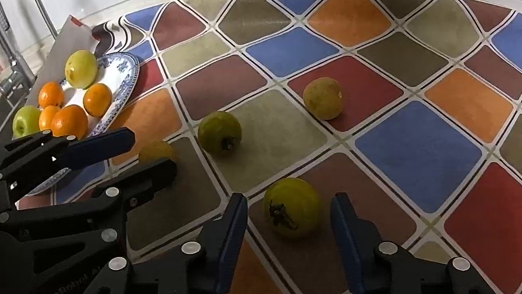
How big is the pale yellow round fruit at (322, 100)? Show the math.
Real size: about 2.8 cm
Edge pixels: (318, 78), (327, 121)
Apparent size = sqrt((327 - 318)^2 + (121 - 78)^2) = 44 px
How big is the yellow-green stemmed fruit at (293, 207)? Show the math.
Real size: about 2.9 cm
Edge pixels: (280, 179), (306, 236)
Apparent size = sqrt((306 - 280)^2 + (236 - 179)^2) = 63 px
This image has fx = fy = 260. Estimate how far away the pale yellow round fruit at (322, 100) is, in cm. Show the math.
Distance = focal length * real size / apparent size = 260 * 2.8 / 44 = 16.5 cm
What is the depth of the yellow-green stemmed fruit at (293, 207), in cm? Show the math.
Distance = focal length * real size / apparent size = 260 * 2.9 / 63 = 12.0 cm
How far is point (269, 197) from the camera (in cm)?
11.5
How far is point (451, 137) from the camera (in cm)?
15.0
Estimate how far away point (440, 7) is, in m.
0.212
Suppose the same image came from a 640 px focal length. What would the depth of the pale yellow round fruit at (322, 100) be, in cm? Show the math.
Distance = focal length * real size / apparent size = 640 * 2.8 / 44 = 40.7 cm
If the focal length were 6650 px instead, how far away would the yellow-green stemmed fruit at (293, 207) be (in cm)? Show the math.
Distance = focal length * real size / apparent size = 6650 * 2.9 / 63 = 306.1 cm
